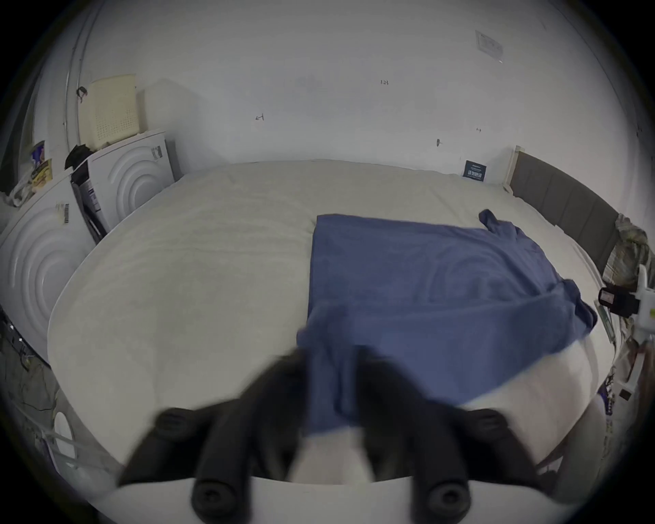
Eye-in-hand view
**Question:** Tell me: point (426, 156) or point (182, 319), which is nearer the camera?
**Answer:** Point (182, 319).

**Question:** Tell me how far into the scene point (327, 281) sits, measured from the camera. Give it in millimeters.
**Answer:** About 270 mm.

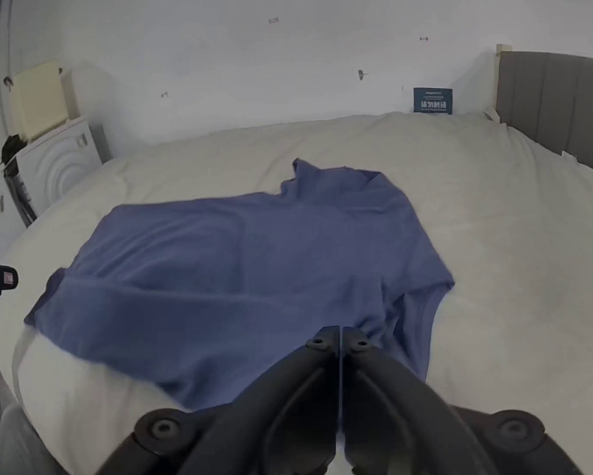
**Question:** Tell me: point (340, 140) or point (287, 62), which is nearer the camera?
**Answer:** Point (340, 140).

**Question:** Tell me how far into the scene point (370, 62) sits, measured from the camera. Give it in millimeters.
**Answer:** About 798 mm.

